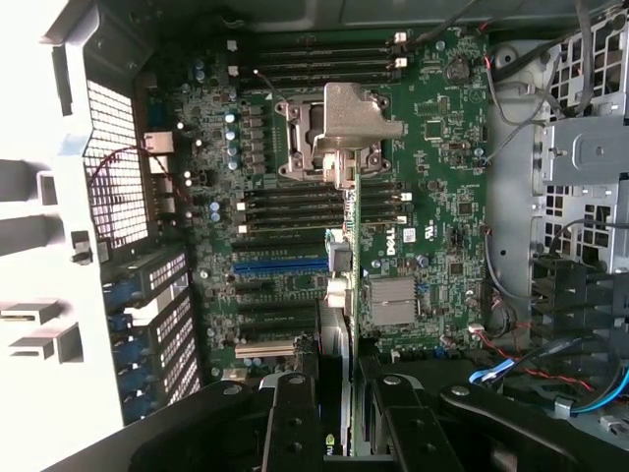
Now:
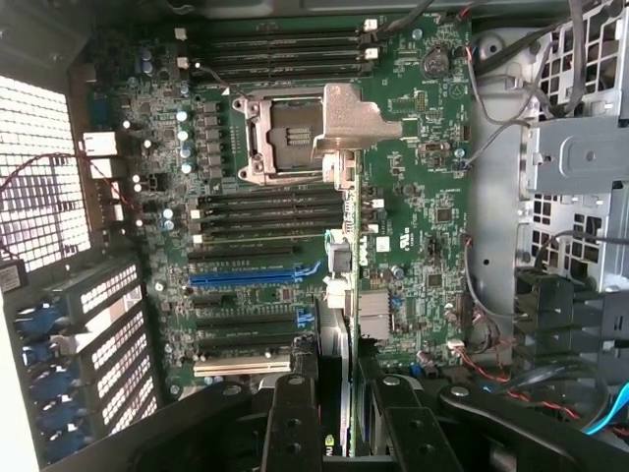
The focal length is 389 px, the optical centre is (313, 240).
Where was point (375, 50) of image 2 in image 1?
[404, 60]
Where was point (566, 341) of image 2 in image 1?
[581, 319]
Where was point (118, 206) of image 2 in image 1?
[170, 199]
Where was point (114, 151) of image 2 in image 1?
[171, 149]
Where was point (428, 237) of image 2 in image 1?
[451, 228]
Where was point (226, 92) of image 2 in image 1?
[269, 97]
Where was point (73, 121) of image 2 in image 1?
[136, 122]
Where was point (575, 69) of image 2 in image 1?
[584, 75]
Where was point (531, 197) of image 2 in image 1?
[543, 192]
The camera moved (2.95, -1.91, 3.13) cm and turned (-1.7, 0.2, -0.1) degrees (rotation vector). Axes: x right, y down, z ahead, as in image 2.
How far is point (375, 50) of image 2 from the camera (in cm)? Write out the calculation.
Same point in image 1: (404, 60)
Lens distortion: small
With the camera's turn undone = (404, 60) rotated by (1.7, -0.2, 0.1) degrees = (404, 46)
Shift in x = 404 − 375 = 29 px
Pixels from centre = 404 − 313 = 91 px
Depth = (focal length × move right − pixels from centre × move ahead) / shift = (389 × 2.95 − 91 × 3.13) / 29 = (1147.55 − 284.83) / 29 = 862.72 / 29 = 29.7 cm
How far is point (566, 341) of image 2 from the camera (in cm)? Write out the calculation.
Same point in image 1: (581, 319)
Lens distortion: small
With the camera's turn undone = (581, 319) rotated by (1.7, -0.2, 0.1) degrees = (577, 307)
Shift in y = 307 − 341 = -34 px
Pixels from centre = 307 − 240 = 67 px
Depth = (focal length × move down − pixels from centre × move ahead) / shift = (389 × (-1.91) − 67 × 3.13) / (-34) = (-742.99 − 209.71) / (-34) = -952.7 / (-34) = 28.0 cm
